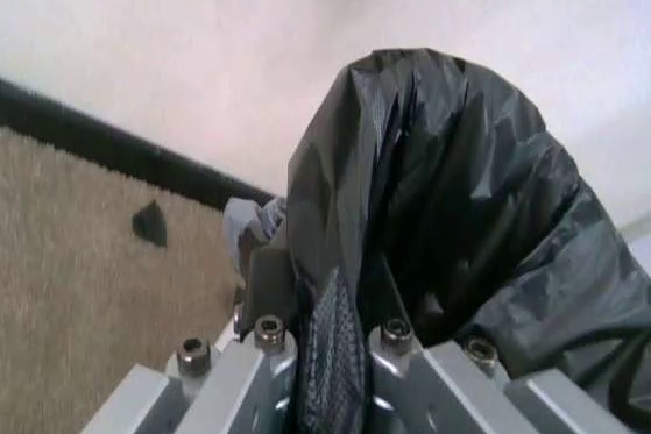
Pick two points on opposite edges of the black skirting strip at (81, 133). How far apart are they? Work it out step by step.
Real span ≈ 4.1 cm
Opposite edges: (73, 153), (89, 117)
Apparent span = √((89 − 73)² + (153 − 117)²) = 39 px
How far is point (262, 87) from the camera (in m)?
0.41
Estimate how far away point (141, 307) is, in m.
0.42
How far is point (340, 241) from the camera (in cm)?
10.3
